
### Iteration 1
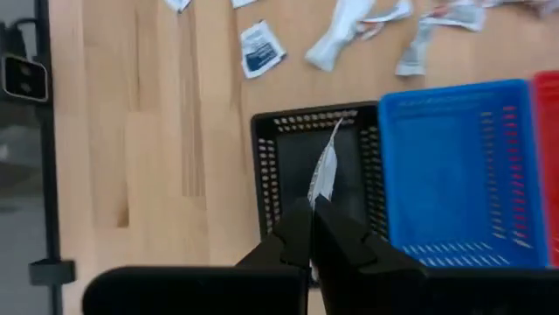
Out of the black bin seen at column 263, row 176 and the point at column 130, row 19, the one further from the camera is the point at column 130, row 19.
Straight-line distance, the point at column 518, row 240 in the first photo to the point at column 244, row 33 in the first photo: 32.0 centimeters.

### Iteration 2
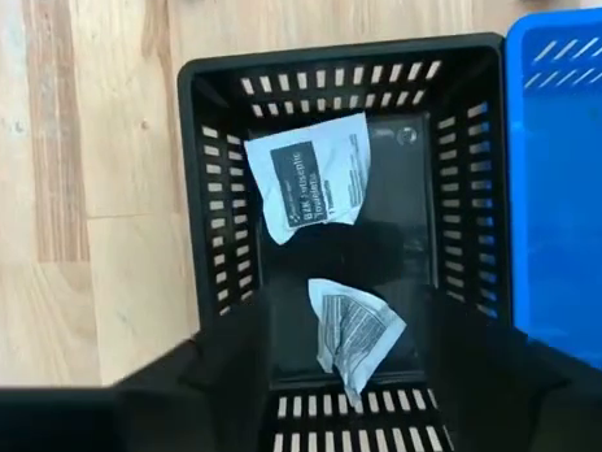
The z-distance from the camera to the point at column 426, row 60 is 14.8 centimeters.

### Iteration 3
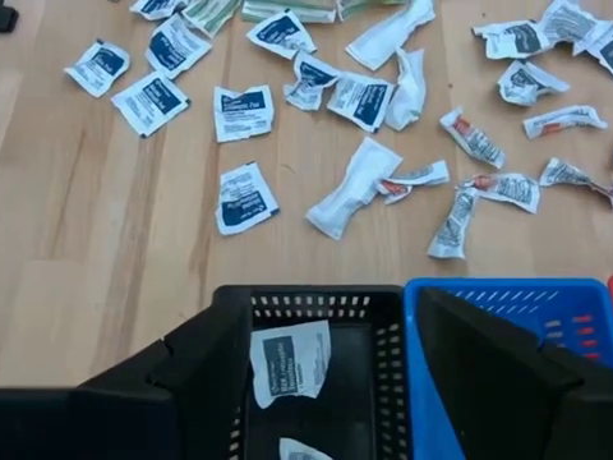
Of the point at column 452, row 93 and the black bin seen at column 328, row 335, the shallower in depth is the black bin seen at column 328, row 335.
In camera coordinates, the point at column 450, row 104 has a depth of 34.2 centimeters.
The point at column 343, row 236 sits 30.4 centimeters from the camera.
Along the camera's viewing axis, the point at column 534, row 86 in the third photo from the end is 21.5 centimeters out.
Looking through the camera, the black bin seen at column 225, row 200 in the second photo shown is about 16.7 centimeters away.
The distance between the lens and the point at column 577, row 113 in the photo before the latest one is 18.6 centimeters.
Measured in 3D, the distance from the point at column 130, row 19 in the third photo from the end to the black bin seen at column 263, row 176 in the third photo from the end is 24.6 centimeters.
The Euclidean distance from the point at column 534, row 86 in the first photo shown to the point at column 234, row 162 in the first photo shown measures 26.7 centimeters.
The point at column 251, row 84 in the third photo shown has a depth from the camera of 35.2 centimeters.
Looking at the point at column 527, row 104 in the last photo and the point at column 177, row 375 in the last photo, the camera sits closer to the point at column 177, row 375 in the last photo.
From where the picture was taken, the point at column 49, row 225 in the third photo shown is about 31.1 centimeters away.
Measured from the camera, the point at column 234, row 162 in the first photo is 30.2 centimeters away.
